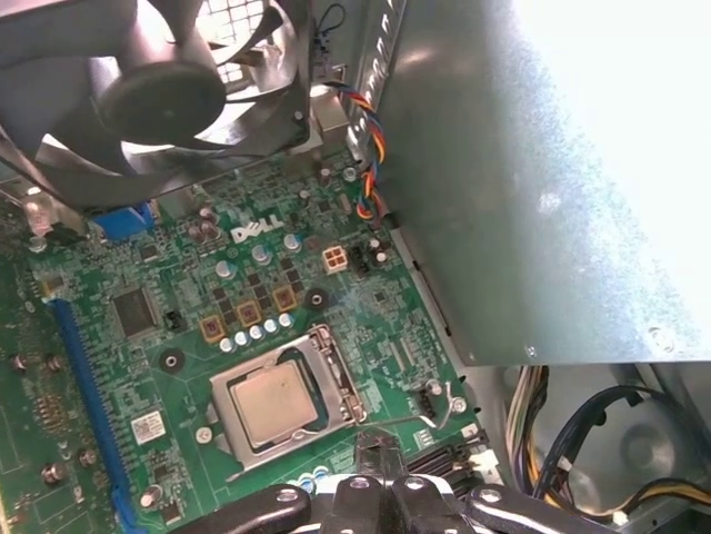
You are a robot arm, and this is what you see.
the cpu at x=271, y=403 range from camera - 20.3 centimeters
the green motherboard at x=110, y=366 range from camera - 20.5 centimeters
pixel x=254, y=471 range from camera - 20.2 centimeters
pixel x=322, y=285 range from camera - 22.5 centimeters
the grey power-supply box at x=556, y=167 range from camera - 11.1 centimeters
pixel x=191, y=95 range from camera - 13.1 centimeters
